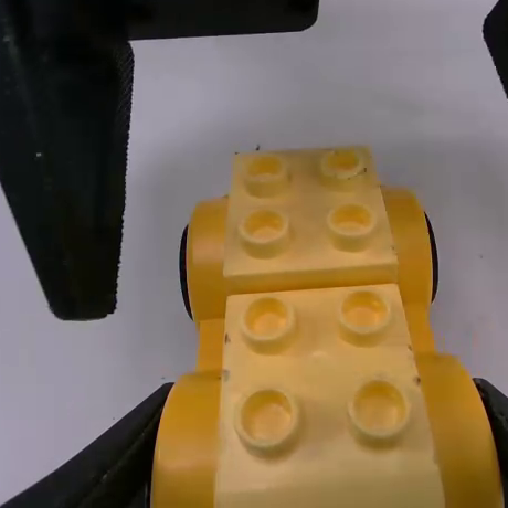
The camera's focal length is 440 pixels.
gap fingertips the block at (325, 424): 0.033 m.
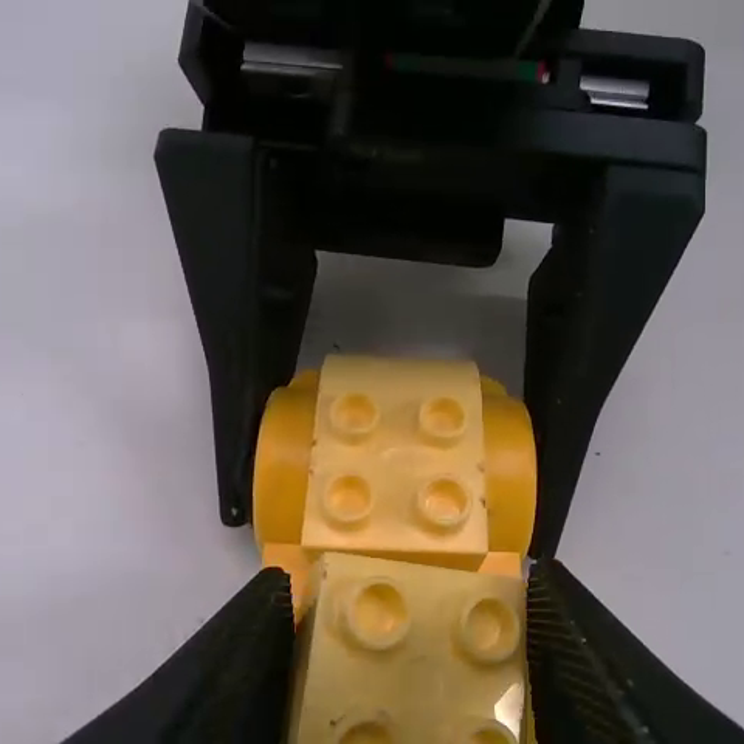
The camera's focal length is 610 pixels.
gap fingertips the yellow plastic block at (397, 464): 0.024 m.
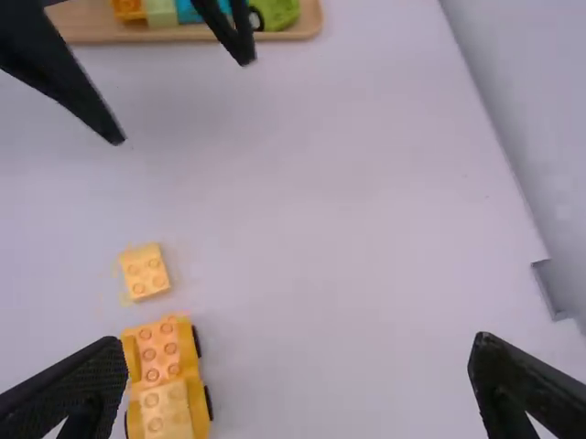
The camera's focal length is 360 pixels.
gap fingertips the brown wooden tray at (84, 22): 0.439 m.
